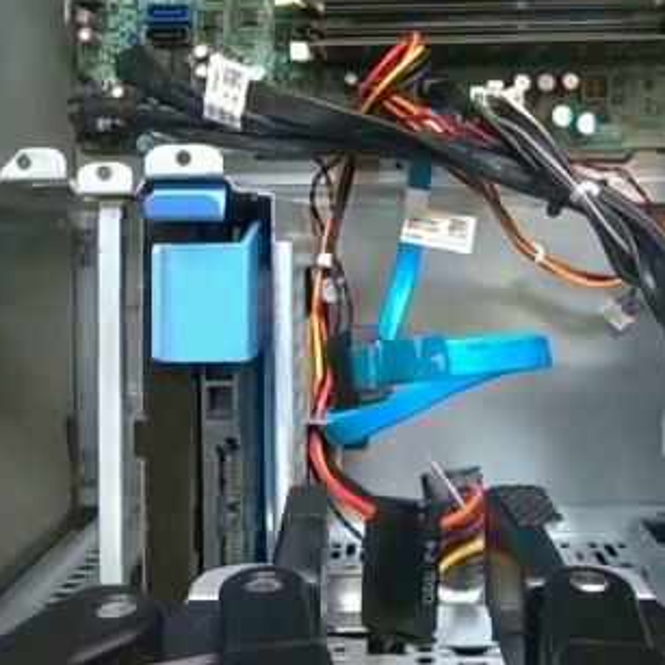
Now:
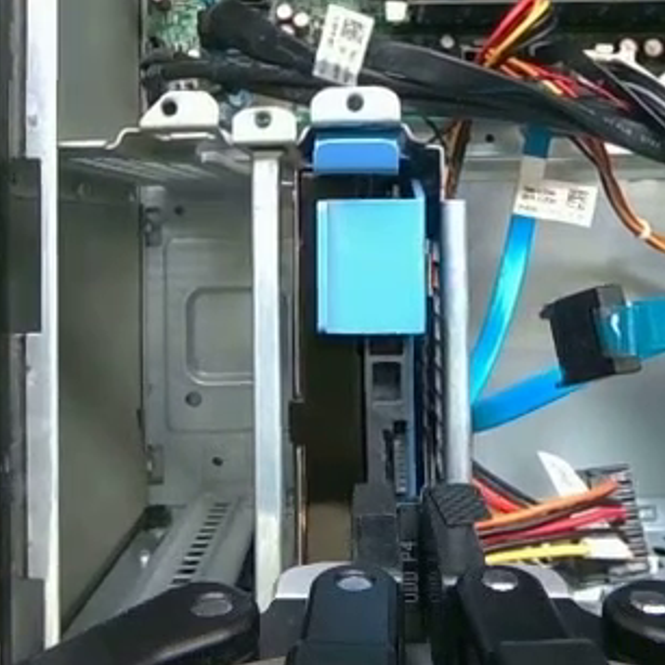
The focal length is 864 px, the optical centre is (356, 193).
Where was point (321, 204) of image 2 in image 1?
[156, 248]
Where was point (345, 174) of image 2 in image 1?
[178, 221]
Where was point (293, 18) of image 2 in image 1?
[210, 56]
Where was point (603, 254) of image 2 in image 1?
[506, 276]
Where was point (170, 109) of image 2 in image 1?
[24, 164]
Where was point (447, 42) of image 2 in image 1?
[351, 78]
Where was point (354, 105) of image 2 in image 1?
[182, 160]
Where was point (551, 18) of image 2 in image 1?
[425, 61]
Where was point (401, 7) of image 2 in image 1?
[304, 48]
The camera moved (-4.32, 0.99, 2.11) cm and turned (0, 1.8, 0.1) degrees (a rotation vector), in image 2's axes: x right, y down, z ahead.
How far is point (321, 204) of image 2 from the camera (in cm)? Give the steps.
In image 1: (156, 248)
Lens distortion: small
Without the rotation = (156, 248) rotated by (0, -1.8, -0.1) degrees = (127, 249)
Parallax in x = 127 − 321 = -194 px
Pixels from centre = 127 − 356 = -229 px
Depth = (focal length × move right − pixels from centre × move ahead) / parallax = (864 × (-4.32) − (-229) × 2.11) / (-194) = (-3732.48 − (-483.19)) / (-194) = -3249.29 / (-194) = 16.7 cm
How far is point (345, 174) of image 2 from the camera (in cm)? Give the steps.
In image 1: (178, 221)
Lens distortion: small
Without the rotation = (178, 221) rotated by (0, -1.8, -0.1) degrees = (150, 222)
Parallax in x = 150 − 345 = -195 px
Pixels from centre = 150 − 356 = -206 px
Depth = (focal length × move right − pixels from centre × move ahead) / parallax = (864 × (-4.32) − (-206) × 2.11) / (-195) = (-3732.48 − (-434.66)) / (-195) = -3297.82 / (-195) = 16.9 cm
